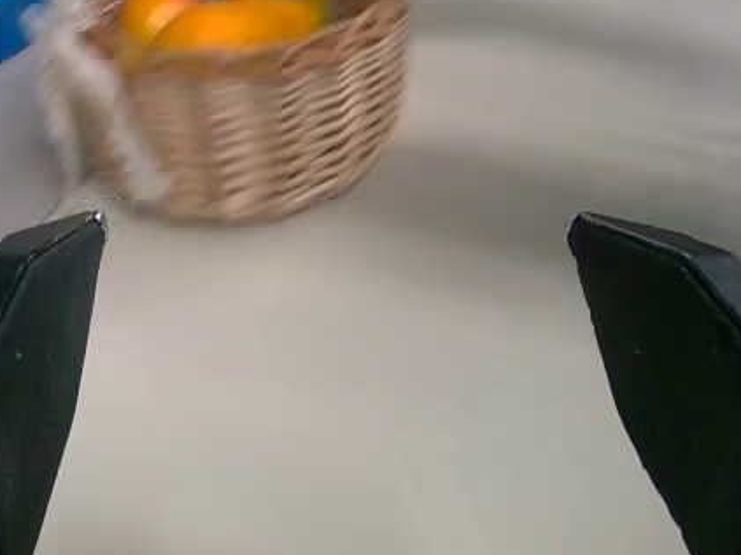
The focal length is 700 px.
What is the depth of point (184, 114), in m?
0.335
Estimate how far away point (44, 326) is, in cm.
7.8
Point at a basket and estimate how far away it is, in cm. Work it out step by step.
Position in the image: (256, 133)
Edge pixels: (46, 67), (403, 67)
Apparent size = 403 − 46 = 357 px
Real size ≈ 18.6 cm
Distance from the camera = focal length × real size / apparent size = 700 × 18.6 / 357 = 36.5 cm
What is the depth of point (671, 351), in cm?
7.8
